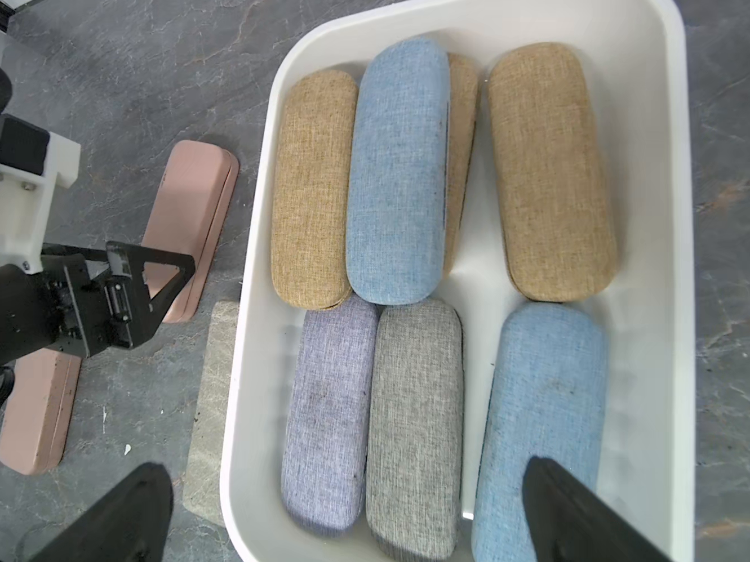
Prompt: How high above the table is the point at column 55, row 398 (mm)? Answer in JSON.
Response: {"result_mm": 22}

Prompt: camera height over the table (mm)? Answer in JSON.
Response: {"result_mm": 291}

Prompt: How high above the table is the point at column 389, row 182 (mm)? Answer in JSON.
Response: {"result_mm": 82}

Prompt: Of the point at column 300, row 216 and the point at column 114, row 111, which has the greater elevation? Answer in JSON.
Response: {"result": "point at column 300, row 216"}

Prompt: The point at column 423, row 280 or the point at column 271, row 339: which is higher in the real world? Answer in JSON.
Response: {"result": "point at column 423, row 280"}

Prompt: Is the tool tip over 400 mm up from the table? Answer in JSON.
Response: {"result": false}

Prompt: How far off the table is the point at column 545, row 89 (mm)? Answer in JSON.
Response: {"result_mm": 41}

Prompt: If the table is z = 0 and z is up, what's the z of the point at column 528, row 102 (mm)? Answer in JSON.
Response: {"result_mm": 42}

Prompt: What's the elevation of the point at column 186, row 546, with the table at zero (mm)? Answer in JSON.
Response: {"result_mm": 0}

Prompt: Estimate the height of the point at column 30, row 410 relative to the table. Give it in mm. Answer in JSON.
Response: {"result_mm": 30}

